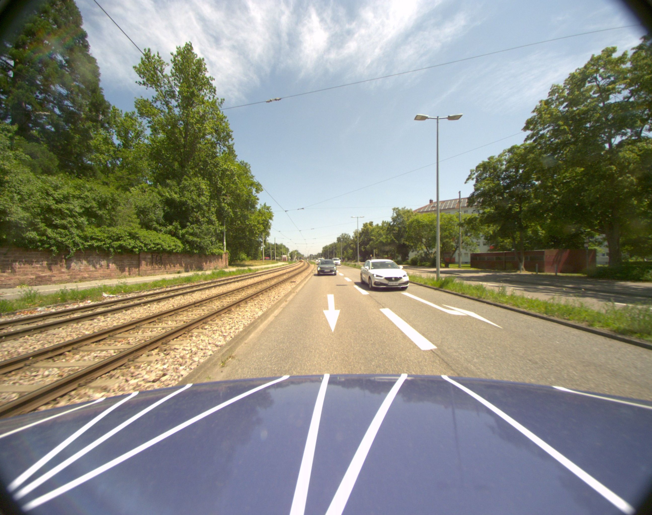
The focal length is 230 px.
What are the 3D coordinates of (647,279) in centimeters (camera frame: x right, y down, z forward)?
(1769, 108, 1266)

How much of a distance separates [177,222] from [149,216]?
4.04 metres

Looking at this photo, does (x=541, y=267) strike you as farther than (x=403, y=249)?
No

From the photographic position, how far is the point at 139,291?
11.1 meters

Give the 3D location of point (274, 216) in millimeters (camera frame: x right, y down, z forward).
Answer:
(-10161, -8419, 43920)

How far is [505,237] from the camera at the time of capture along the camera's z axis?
24.9m

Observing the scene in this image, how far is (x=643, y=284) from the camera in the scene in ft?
42.1

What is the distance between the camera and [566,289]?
12146 millimetres

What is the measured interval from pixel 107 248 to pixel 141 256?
3.15 metres

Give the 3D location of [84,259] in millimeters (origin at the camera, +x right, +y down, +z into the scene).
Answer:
(-14800, -24, 13955)

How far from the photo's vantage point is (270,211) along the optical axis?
43436 mm

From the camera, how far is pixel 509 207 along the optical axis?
21.2 meters

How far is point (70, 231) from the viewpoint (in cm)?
1315

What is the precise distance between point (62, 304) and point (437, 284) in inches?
595

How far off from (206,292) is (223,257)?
72.5 ft

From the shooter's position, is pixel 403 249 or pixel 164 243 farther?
pixel 403 249

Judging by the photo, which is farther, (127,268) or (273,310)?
(127,268)

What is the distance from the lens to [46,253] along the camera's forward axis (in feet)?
39.8

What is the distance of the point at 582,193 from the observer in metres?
14.1

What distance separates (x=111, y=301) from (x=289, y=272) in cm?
1779

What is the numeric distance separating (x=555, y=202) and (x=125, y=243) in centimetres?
3226

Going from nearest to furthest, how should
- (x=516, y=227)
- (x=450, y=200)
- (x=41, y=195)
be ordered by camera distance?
(x=41, y=195) < (x=516, y=227) < (x=450, y=200)

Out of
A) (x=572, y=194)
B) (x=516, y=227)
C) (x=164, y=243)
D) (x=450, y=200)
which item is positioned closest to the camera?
(x=572, y=194)
